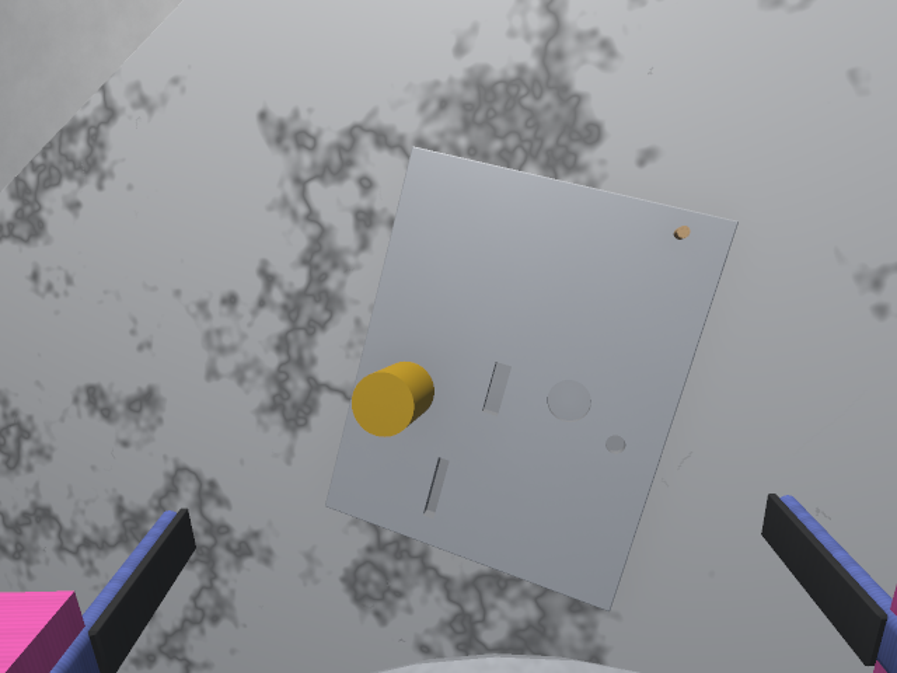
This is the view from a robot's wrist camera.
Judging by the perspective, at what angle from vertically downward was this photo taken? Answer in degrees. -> 14°
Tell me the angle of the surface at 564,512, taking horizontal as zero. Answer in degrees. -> 0°
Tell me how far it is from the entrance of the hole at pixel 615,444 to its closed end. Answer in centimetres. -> 0.5 centimeters
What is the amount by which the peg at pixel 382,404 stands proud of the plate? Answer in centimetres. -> 3.0 centimeters
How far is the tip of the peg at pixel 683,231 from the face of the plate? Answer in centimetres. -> 0.8 centimeters
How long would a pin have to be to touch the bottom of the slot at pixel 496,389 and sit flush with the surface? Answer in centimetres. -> 0.5 centimeters
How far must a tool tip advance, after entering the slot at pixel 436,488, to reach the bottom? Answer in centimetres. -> 0.7 centimeters
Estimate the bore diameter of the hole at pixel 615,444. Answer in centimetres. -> 0.7 centimeters
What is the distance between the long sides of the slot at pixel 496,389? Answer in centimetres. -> 0.7 centimeters
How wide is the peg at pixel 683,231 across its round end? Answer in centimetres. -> 0.4 centimeters
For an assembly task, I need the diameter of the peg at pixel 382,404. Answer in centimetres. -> 2.4 centimeters
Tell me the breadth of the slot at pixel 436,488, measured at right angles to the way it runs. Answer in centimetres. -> 0.5 centimeters
